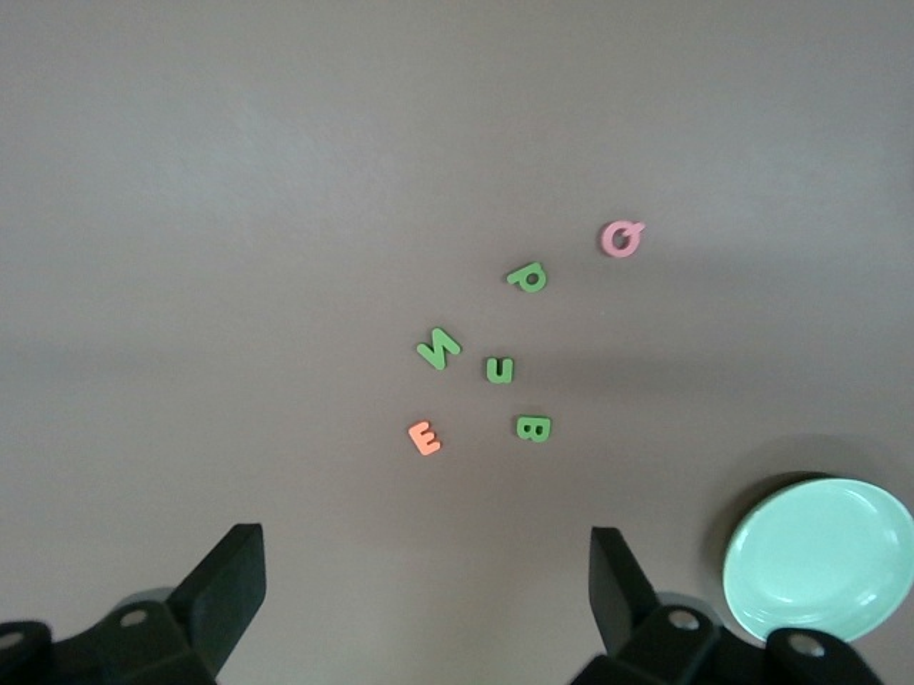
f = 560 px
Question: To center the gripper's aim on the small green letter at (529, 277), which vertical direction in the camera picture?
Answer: up

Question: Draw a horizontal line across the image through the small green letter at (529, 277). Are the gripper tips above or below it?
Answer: below

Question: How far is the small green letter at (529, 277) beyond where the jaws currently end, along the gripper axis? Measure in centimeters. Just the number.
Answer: 35.5

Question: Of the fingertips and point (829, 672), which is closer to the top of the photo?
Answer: the fingertips

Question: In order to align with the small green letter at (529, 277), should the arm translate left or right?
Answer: right

